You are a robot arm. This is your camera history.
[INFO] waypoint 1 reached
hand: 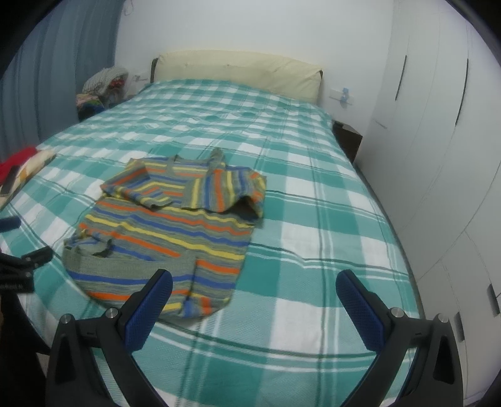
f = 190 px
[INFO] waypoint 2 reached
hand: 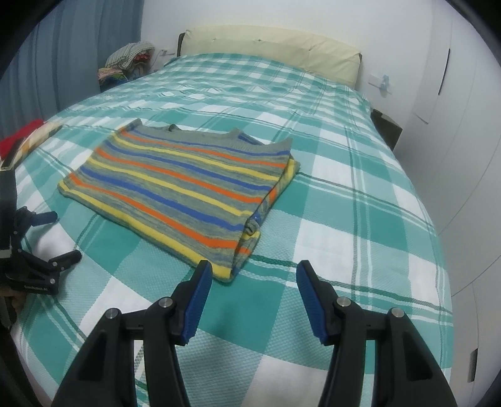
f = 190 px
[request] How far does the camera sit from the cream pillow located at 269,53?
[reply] 113.7 cm
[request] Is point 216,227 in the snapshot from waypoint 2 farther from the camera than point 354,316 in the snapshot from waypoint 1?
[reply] yes
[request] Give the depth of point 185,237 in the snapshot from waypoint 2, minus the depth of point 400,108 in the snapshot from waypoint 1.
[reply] -82.5 cm
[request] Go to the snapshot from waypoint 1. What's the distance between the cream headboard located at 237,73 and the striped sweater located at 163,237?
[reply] 165.2 cm
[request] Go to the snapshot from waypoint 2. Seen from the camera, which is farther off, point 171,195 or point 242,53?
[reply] point 242,53
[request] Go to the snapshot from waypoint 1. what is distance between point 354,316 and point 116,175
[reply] 53.0 cm
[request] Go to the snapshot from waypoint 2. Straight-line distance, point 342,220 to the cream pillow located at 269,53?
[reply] 156.6 cm
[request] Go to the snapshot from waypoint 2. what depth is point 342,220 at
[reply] 24.4 cm
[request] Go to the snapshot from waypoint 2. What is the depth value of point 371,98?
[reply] 126.2 cm
